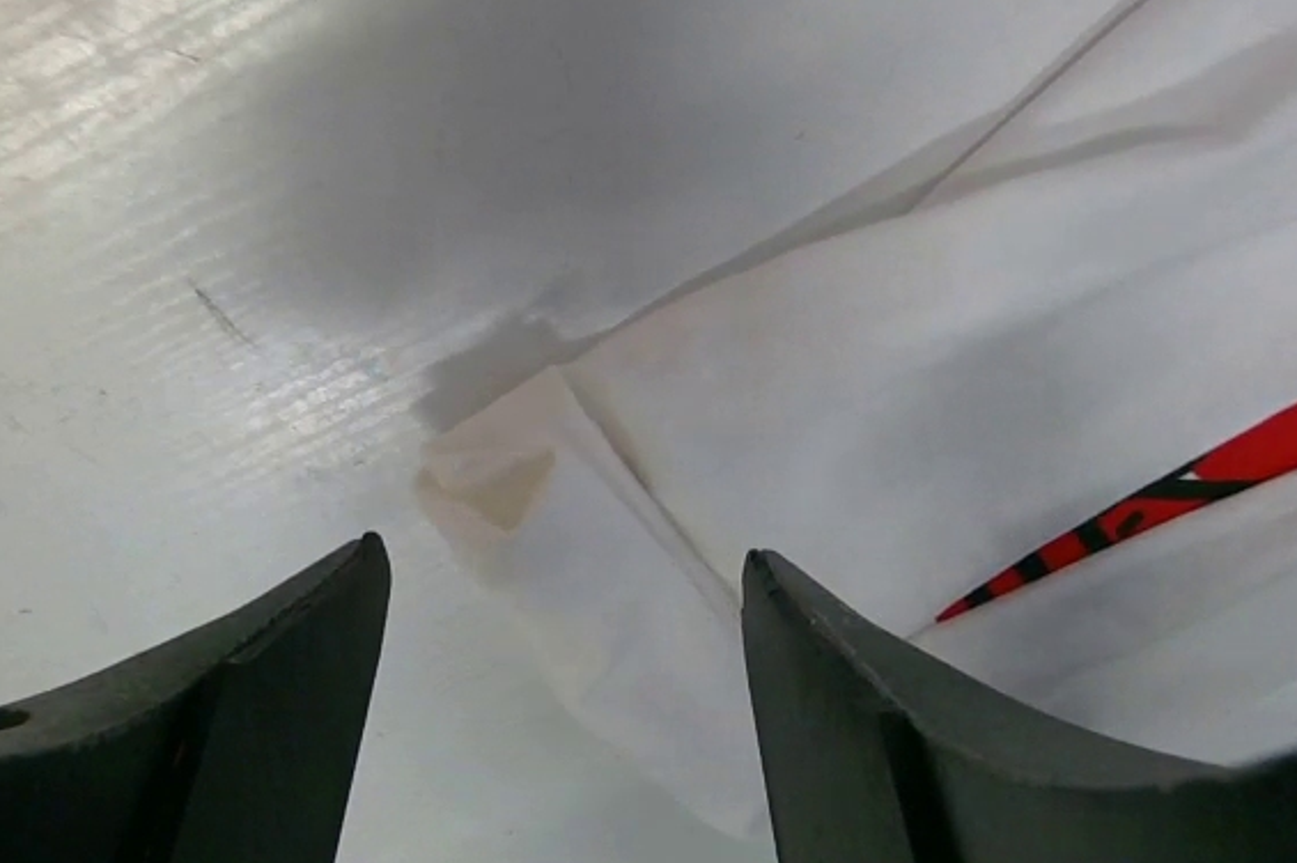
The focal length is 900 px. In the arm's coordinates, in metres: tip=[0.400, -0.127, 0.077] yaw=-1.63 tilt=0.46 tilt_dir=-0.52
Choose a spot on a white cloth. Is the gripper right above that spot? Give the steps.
White cloth: pixel (901, 405)
Spot straight below the gripper: (514, 409)
Offset right in the picture ≈ 0.097 m
Offset up in the picture ≈ -0.006 m
Picture right, in the arm's axes = (cos(yaw), sin(yaw)) = (cos(-1.63), sin(-1.63)) = (-0.059, -0.998)
Picture up, in the arm's axes = (-sin(yaw), cos(yaw)) = (0.998, -0.059)
Move = offset right × picture right + offset up × picture up = 0.097 × (-0.059, -0.998) + (-0.006) × (0.998, -0.059) = (-0.012, -0.096) m
Goal = tip + move = (0.400, -0.127) + (-0.012, -0.096) = (0.388, -0.223) m
Distance to move = √((-0.012)² + (-0.096)²) = 0.097 m
Lined up (within 0.02 m)? 0.097 ≥ 0.02, so no
